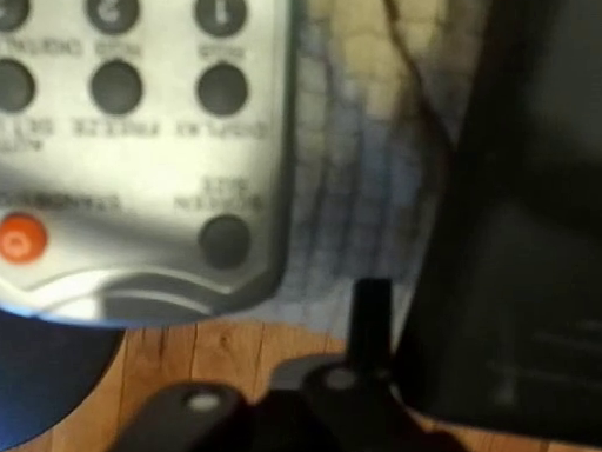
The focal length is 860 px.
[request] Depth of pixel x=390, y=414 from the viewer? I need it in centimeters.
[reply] ~11cm.
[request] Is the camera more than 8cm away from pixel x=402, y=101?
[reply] Yes.
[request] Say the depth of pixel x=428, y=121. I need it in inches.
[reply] ~6in.
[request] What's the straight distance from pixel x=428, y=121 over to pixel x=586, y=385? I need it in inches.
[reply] ~2in.
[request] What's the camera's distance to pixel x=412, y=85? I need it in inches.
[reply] ~6in.
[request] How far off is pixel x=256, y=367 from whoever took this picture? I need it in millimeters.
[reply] ~854mm.
